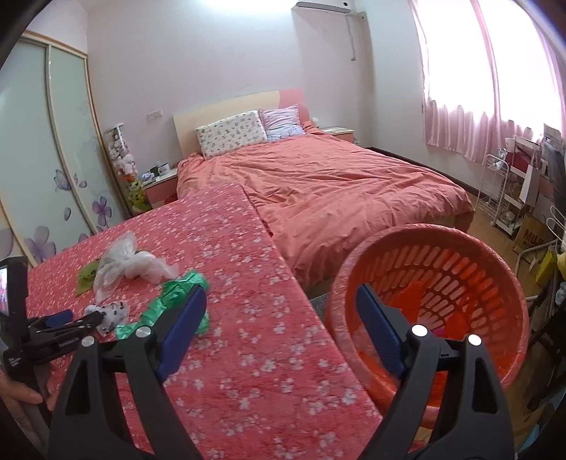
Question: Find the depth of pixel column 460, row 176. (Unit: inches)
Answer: Approximately 68.4 inches.

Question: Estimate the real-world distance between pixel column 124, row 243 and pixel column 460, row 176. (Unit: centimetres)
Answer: Approximately 271.6 centimetres.

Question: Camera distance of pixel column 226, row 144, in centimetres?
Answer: Approximately 195.7 centimetres.

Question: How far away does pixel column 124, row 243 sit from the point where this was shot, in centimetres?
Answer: Approximately 29.1 centimetres.

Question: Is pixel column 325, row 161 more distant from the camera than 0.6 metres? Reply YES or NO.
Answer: YES.

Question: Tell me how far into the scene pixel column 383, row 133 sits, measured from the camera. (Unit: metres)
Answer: Approximately 2.608 metres.

